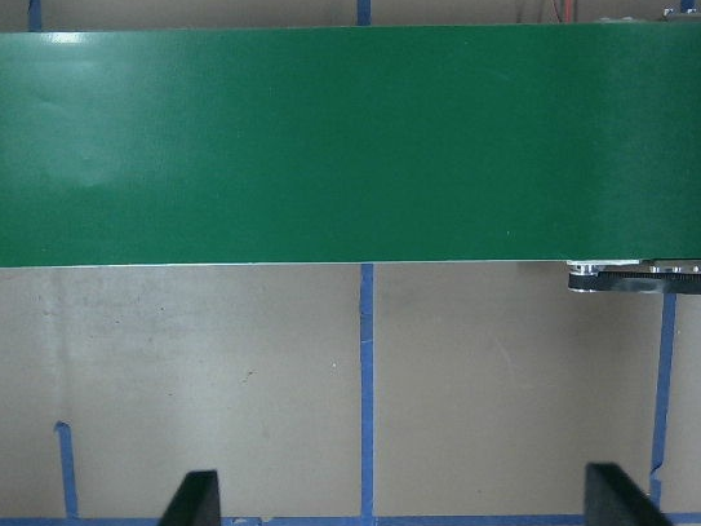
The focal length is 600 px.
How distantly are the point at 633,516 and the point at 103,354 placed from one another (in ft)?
1.45

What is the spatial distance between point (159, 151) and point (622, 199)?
0.978 feet

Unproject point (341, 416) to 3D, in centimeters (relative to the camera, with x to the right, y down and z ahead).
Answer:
(-0.7, 12.4, 48.6)

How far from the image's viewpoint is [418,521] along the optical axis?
49.8 cm

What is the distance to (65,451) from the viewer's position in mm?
493

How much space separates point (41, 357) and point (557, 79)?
43.4 cm

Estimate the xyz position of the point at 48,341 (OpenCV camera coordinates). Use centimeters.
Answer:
(-24.0, 6.3, 47.8)

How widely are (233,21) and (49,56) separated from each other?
5.13 inches

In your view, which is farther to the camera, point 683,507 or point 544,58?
point 683,507

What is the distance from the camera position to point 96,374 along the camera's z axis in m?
0.48

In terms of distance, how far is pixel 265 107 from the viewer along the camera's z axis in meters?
0.38

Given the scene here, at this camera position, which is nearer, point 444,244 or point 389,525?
point 444,244

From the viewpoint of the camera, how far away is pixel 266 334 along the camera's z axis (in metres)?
0.48

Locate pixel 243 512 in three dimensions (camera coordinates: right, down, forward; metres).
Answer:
(-0.089, 0.207, 0.499)

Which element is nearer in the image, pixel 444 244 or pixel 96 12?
pixel 444 244

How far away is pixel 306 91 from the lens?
375 millimetres

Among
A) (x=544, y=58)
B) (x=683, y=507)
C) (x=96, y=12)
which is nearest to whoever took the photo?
(x=544, y=58)

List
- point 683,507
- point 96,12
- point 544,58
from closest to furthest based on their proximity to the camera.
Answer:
1. point 544,58
2. point 96,12
3. point 683,507

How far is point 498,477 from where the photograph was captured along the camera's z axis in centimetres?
49.3

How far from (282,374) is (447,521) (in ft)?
0.61

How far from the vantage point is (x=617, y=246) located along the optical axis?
1.276 feet

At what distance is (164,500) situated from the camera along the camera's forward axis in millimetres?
499

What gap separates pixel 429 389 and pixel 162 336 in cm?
21.7
